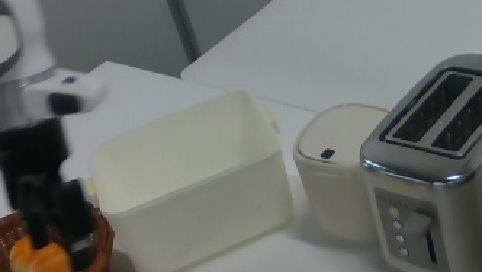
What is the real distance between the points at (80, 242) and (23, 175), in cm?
9.2
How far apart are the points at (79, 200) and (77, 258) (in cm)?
6.9
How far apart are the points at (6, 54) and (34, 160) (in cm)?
13.3
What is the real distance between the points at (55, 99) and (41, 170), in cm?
8.1
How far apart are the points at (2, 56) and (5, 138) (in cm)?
11.4
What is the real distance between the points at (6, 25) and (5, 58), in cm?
3.2
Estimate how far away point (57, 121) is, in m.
0.93
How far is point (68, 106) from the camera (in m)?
0.89
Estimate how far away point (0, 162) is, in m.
0.92
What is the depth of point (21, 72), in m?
0.88
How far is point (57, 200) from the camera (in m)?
0.90
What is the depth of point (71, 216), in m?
0.91
